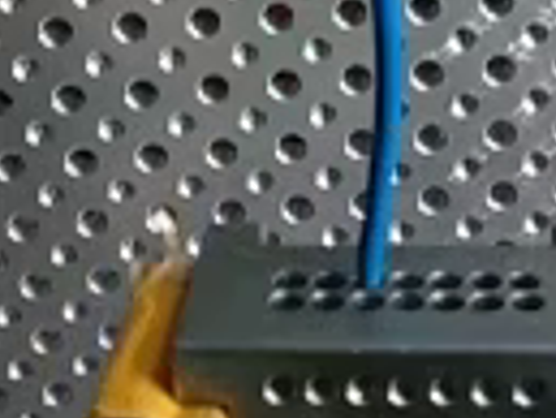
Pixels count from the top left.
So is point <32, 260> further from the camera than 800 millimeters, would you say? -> no
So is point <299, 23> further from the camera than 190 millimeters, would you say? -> yes
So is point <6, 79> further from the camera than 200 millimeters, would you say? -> yes
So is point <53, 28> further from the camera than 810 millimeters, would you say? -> no
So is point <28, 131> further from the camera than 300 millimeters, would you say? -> yes
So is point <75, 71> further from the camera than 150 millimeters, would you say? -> yes
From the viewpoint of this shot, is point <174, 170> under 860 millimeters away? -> yes
